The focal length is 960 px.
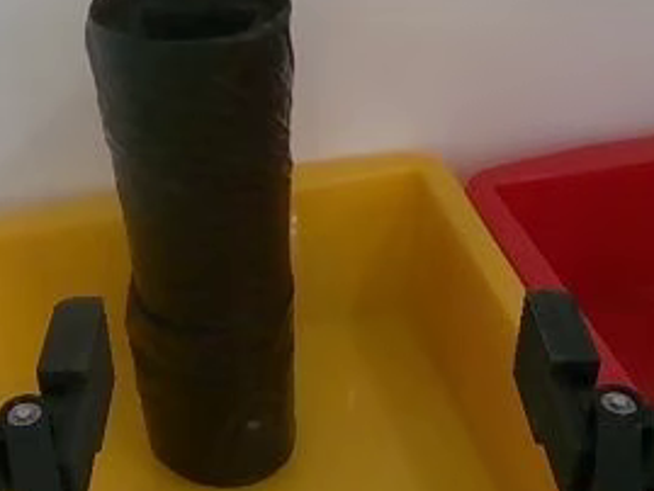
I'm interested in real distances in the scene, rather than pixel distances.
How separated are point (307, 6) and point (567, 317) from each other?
0.598 ft

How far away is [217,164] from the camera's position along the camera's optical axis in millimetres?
240

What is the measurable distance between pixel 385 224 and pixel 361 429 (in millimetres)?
78

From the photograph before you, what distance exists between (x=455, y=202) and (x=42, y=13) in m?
0.156

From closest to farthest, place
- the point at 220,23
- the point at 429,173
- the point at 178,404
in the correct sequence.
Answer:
the point at 220,23 → the point at 178,404 → the point at 429,173

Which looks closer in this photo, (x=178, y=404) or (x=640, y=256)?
(x=178, y=404)

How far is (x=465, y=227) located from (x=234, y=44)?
0.460ft

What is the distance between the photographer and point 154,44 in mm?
220

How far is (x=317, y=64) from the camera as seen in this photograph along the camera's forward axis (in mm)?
333

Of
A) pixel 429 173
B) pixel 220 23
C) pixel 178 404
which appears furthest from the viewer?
pixel 429 173

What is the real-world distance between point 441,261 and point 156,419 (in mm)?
118

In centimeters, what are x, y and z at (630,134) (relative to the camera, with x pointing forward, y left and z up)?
(38.3, -12.0, 4.4)

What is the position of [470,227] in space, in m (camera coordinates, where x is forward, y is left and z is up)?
(0.337, -0.050, 0.006)

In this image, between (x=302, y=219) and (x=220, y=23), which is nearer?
(x=220, y=23)

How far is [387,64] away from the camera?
338 millimetres

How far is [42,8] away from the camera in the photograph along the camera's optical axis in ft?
0.981

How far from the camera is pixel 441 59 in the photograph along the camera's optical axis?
0.339 metres

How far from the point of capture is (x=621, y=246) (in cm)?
39.3

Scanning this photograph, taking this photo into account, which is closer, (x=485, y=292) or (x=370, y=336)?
(x=485, y=292)

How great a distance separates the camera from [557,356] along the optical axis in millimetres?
160

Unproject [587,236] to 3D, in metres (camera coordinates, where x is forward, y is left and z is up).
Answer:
(0.384, -0.103, 0.003)

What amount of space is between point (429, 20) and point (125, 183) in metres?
0.131

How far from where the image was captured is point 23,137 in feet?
1.078
